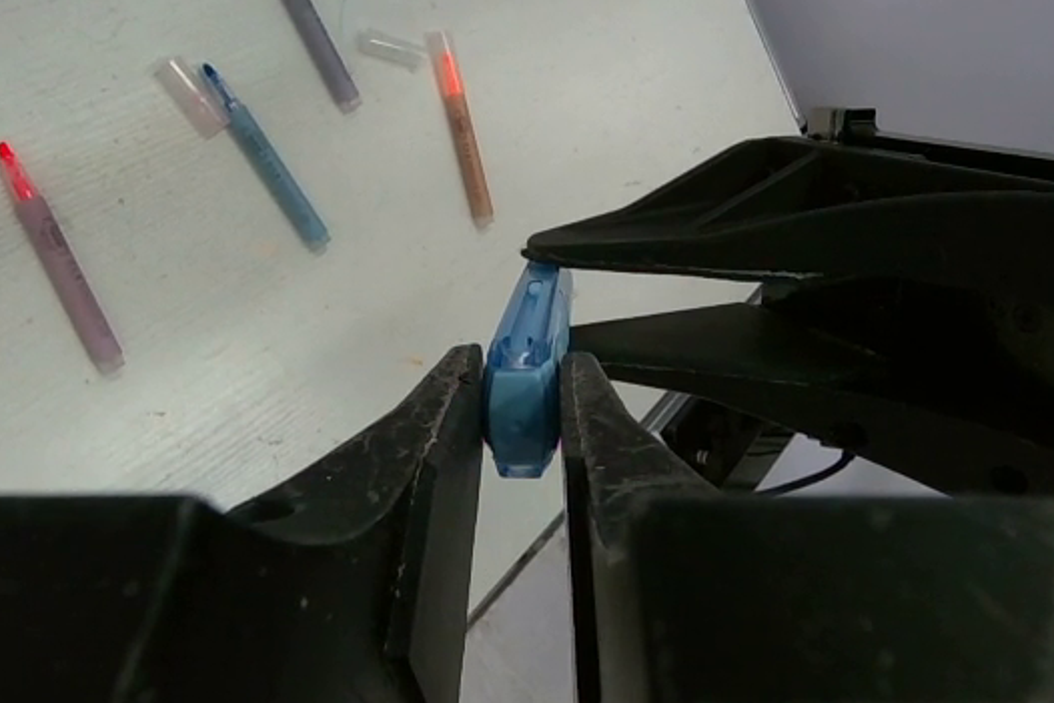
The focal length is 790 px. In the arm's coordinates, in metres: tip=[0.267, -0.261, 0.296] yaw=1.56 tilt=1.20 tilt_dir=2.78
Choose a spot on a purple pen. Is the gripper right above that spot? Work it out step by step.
Purple pen: pixel (61, 267)
Where the gripper would land: (523, 368)
Error right in the image: about -0.038 m
Error up in the image: about 0.055 m
Image right, in the arm's axes = (cos(yaw), sin(yaw)) = (cos(1.56), sin(1.56)) = (0.011, 1.000)
Image up, in the arm's axes = (-sin(yaw), cos(yaw)) = (-1.000, 0.011)
Move = error right * image right + error up * image up = -0.038 * (0.011, 1.000) + 0.055 * (-1.000, 0.011) = (-0.055, -0.037) m
Target = tip + move = (0.267, -0.261) + (-0.055, -0.037) = (0.212, -0.298) m
Length of the move = sqrt((-0.055)^2 + (-0.037)^2) = 0.066 m
Lined up (within 0.02 m)? 0.066 >= 0.02, so no
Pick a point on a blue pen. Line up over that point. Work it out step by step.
Blue pen: pixel (253, 143)
Where the gripper would land: (523, 368)
Error right in the image: about 0.039 m, ignoring height (the point only appears left of the landing spot because of the viewpoint)
Error up in the image: about 0.128 m
Image right, in the arm's axes = (cos(yaw), sin(yaw)) = (cos(1.56), sin(1.56)) = (0.011, 1.000)
Image up, in the arm's axes = (-sin(yaw), cos(yaw)) = (-1.000, 0.011)
Move = error right * image right + error up * image up = 0.039 * (0.011, 1.000) + 0.128 * (-1.000, 0.011) = (-0.128, 0.040) m
Target = tip + move = (0.267, -0.261) + (-0.128, 0.040) = (0.139, -0.221) m
Length of the move = sqrt((-0.128)^2 + 0.040^2) = 0.134 m
Lined up before the move (within 0.02 m)? 0.134 >= 0.02, so no
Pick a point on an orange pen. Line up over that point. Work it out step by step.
Orange pen: pixel (435, 41)
Where the gripper would land: (523, 368)
Error right in the image: about 0.143 m, ignoring height (the point only appears left of the landing spot because of the viewpoint)
Error up in the image: about 0.220 m
Image right, in the arm's axes = (cos(yaw), sin(yaw)) = (cos(1.56), sin(1.56)) = (0.011, 1.000)
Image up, in the arm's axes = (-sin(yaw), cos(yaw)) = (-1.000, 0.011)
Move = error right * image right + error up * image up = 0.143 * (0.011, 1.000) + 0.220 * (-1.000, 0.011) = (-0.218, 0.145) m
Target = tip + move = (0.267, -0.261) + (-0.218, 0.145) = (0.049, -0.116) m
Length of the move = sqrt((-0.218)^2 + 0.145^2) = 0.262 m
Lined up before the move (within 0.02 m)? 0.262 >= 0.02, so no
